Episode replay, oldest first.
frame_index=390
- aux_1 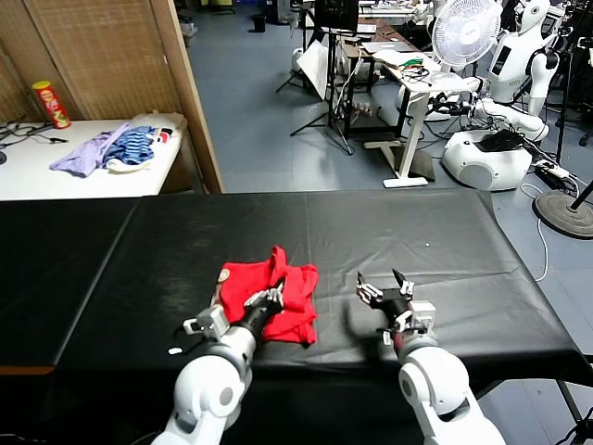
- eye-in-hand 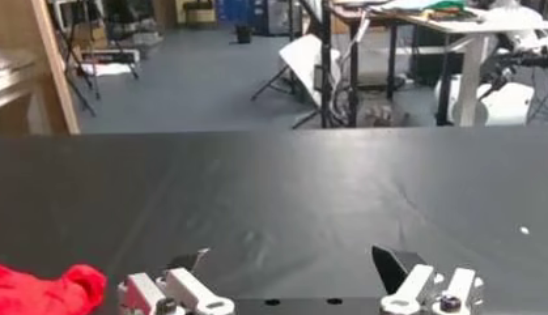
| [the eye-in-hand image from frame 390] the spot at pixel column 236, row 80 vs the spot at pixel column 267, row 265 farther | spot at pixel column 236, row 80 |
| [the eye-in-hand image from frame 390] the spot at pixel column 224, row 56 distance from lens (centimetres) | 500.1 |
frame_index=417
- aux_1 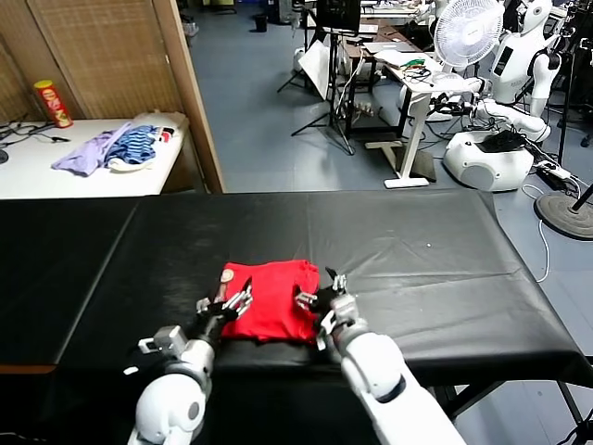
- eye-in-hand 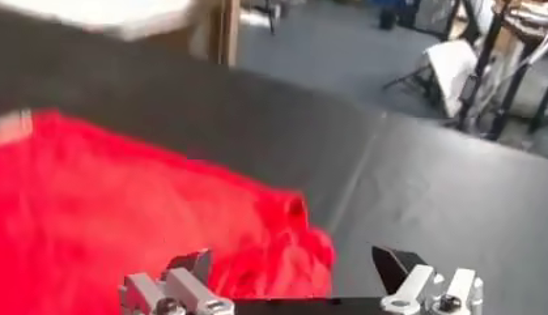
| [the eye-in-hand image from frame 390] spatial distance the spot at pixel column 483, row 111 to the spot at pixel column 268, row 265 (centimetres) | 255.7 |
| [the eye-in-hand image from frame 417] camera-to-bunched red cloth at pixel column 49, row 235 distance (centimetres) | 26.0 |
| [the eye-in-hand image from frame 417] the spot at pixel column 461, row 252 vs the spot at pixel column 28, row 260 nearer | spot at pixel column 28, row 260 |
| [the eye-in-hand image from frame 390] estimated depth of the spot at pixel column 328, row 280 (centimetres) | 33.2 |
